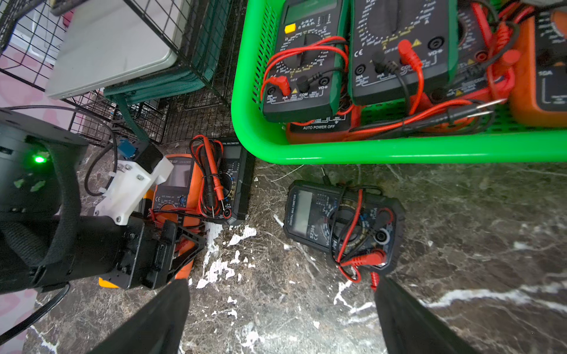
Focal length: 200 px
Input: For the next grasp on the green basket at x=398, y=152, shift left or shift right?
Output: Right.
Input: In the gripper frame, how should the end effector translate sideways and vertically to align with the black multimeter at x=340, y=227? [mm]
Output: Right by 56 mm, down by 38 mm.
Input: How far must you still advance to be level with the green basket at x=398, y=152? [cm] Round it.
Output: 7 cm.
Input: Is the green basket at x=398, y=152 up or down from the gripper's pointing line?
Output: Up.
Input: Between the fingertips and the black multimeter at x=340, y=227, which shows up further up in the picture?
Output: The black multimeter at x=340, y=227.
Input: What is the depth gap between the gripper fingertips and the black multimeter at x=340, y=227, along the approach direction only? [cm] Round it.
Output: 9 cm.
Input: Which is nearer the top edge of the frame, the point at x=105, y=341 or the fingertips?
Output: The fingertips.
